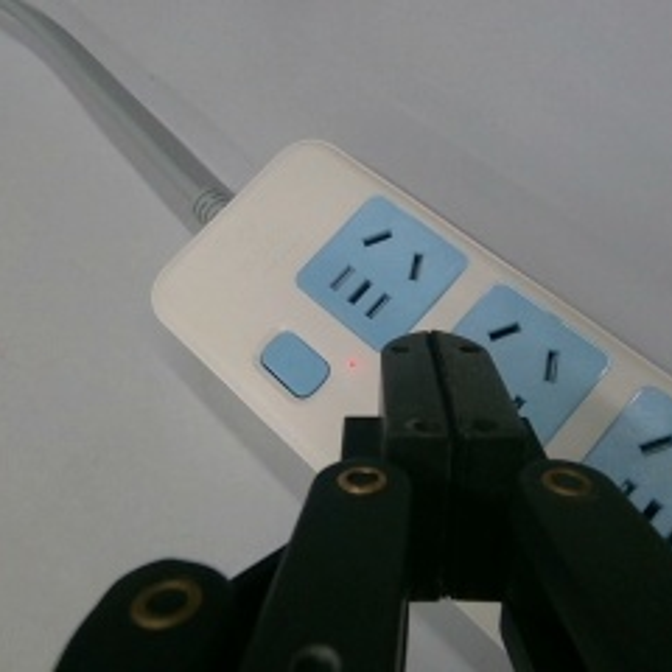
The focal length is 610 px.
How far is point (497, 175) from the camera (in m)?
0.194
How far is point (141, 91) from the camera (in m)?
0.234
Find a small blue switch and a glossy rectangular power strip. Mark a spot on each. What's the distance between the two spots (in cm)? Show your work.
Small blue switch: pixel (289, 359), depth ≈ 15.4 cm
Glossy rectangular power strip: pixel (329, 267), depth ≈ 16.0 cm
Gap across the image ≈ 2.6 cm
Depth gap = 16.0 − 15.4 = 0.6 cm
Straight-line distance = √(gap across the image² + depth gap²) = √(2.6² + 0.6²) = 2.7 cm
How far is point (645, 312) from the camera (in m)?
0.172
